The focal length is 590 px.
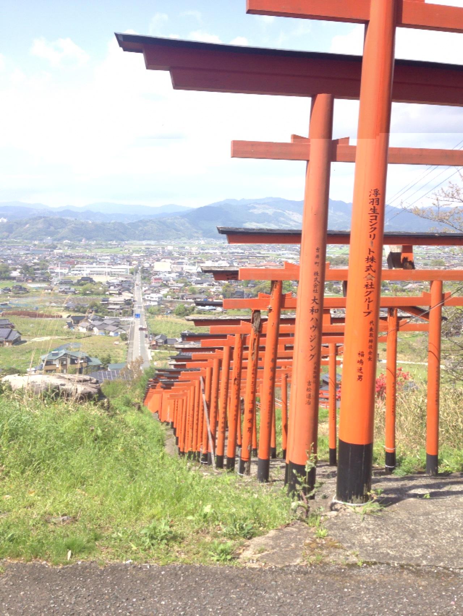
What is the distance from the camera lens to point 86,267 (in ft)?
235

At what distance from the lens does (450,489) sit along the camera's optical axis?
619 centimetres

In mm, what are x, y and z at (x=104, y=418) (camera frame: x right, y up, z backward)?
(-1752, -1532, -8133)

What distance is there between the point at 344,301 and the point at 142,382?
97.1 feet

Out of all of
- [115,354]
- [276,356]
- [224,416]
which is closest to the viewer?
[276,356]

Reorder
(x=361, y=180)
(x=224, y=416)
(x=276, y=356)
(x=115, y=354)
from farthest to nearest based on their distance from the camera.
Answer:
(x=115, y=354)
(x=224, y=416)
(x=276, y=356)
(x=361, y=180)

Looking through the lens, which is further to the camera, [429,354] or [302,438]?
[429,354]

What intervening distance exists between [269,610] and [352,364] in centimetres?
212

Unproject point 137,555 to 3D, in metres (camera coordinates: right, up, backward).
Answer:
(-0.63, -1.66, -3.95)

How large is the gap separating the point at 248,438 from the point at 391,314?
3744mm

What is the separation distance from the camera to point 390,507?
16.2ft

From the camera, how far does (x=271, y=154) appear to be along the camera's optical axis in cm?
546

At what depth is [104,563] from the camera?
385cm

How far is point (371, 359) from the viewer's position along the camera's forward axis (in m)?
4.84

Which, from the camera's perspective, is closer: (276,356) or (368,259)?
(368,259)

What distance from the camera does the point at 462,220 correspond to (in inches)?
531

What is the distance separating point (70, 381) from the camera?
38.5 feet

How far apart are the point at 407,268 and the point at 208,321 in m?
4.51

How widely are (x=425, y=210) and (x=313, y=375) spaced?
32.2 ft

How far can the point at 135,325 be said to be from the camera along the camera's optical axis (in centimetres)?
6391

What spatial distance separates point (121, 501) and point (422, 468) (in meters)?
7.19

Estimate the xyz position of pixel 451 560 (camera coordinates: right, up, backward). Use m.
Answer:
(1.48, -1.70, -3.96)

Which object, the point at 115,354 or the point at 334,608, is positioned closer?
the point at 334,608
